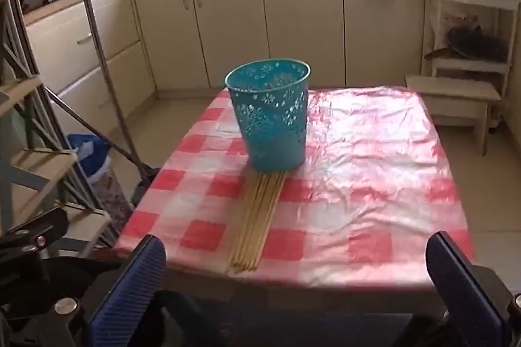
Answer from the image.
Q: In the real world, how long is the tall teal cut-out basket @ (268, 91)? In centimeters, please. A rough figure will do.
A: 18 cm
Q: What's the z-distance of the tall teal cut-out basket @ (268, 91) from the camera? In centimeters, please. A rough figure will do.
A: 41 cm
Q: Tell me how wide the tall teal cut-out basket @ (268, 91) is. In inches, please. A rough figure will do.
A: 4 in
